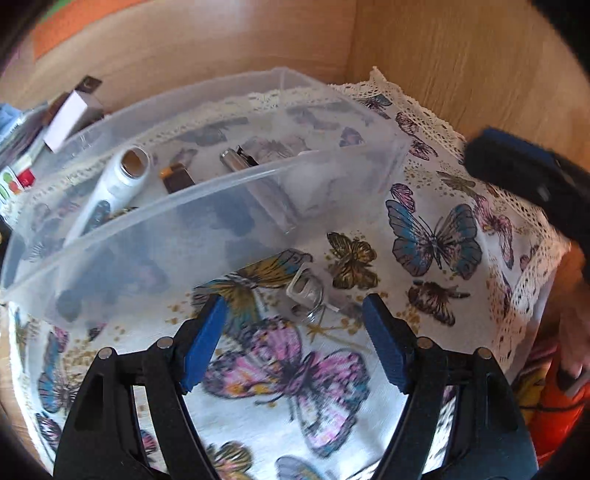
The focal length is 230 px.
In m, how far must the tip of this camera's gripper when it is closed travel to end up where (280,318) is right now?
0.016

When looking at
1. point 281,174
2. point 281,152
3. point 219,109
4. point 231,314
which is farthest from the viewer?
point 219,109

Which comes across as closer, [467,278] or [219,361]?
[219,361]

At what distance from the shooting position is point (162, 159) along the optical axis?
19.8cm

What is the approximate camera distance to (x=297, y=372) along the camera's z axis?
0.105 metres

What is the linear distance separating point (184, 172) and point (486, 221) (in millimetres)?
289

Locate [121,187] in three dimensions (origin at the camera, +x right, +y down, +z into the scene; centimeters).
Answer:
(-13.7, -4.0, 13.7)

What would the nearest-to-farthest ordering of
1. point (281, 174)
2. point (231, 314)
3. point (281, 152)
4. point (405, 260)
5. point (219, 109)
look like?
point (281, 174) < point (231, 314) < point (405, 260) < point (281, 152) < point (219, 109)

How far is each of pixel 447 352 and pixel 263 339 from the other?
90mm

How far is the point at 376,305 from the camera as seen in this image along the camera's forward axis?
0.095 metres

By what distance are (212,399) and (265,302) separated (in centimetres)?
6.4

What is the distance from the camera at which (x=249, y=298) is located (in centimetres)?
12.5

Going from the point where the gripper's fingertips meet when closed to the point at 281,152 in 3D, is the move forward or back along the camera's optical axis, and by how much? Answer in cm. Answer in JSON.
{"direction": "forward", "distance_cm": 7.9}

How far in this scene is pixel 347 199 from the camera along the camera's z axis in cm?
13.2

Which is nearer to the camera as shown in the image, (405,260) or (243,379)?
(243,379)

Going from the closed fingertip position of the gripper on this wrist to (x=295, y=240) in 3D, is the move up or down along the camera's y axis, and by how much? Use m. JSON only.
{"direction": "up", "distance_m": 0.034}

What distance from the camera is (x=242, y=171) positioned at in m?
0.081

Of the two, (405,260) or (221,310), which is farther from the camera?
(405,260)

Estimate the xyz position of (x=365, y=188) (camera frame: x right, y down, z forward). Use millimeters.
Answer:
(43, -31, 132)

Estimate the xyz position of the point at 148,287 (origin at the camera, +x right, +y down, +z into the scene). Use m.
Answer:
(-0.079, 0.026, 0.102)

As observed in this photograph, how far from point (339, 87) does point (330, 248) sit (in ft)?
0.938

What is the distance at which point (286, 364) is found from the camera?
0.107 meters

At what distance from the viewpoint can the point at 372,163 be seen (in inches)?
4.41

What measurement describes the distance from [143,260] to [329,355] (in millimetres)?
105

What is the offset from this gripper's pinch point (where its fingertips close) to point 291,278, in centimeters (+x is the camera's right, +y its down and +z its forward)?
(-0.2, -1.1, 0.4)

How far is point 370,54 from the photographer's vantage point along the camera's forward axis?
276mm

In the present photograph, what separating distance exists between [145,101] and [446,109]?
355mm
